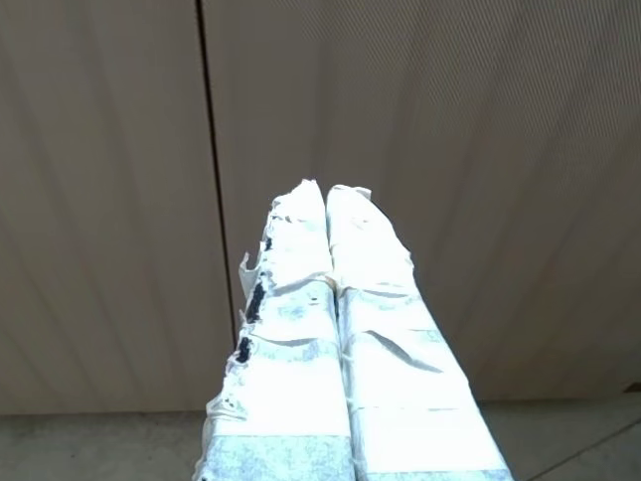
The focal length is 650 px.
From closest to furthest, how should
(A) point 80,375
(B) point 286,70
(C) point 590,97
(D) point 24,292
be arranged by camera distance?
(B) point 286,70 < (C) point 590,97 < (D) point 24,292 < (A) point 80,375

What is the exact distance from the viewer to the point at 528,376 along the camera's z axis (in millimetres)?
670

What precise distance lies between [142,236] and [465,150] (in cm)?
20.9

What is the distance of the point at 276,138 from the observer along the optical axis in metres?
0.354

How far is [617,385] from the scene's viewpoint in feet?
2.323

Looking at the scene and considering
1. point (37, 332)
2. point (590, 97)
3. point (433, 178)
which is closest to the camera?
point (590, 97)

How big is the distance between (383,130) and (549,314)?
11.11 inches

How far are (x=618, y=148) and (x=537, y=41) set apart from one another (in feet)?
0.351

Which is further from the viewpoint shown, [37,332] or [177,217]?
[37,332]

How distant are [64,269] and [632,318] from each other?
0.470 m

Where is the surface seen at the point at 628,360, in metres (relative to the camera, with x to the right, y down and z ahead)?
(0.300, 0.117, 0.652)

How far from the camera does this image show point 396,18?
0.974 feet

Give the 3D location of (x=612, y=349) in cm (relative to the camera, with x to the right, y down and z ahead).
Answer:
(27.3, 10.2, 62.6)

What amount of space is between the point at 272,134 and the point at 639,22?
0.602 ft

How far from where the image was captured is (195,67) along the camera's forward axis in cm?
30.8

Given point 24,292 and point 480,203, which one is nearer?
point 480,203

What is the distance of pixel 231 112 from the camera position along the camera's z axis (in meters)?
0.335

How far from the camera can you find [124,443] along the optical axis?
0.716 m

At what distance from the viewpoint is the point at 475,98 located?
0.342 meters

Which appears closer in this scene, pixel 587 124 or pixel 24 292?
pixel 587 124

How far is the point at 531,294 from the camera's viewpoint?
523 millimetres

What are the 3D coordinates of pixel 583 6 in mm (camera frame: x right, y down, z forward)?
(118, -105, 301)

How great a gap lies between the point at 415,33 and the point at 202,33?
99 mm
